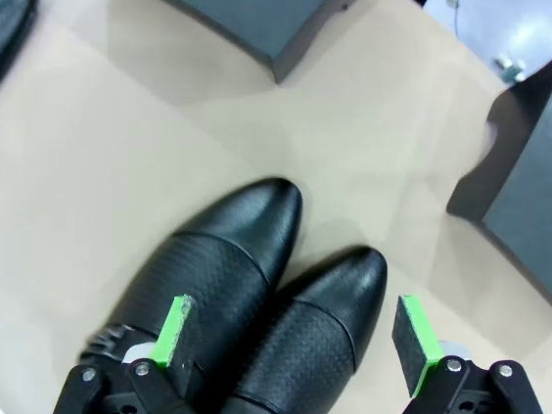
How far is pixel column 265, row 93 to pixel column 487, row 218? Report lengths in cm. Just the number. 20.5
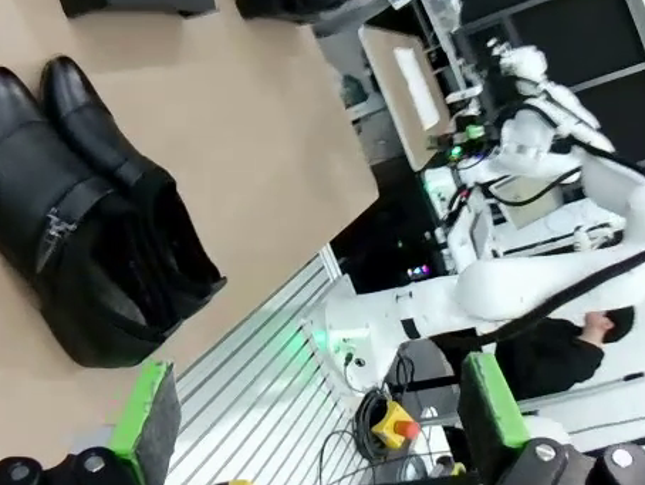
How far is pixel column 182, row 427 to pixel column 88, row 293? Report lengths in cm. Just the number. 36.5
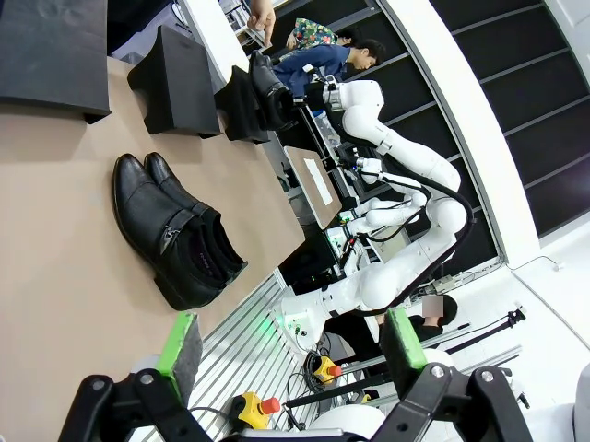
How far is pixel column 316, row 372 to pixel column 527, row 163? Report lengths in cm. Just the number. 433.2
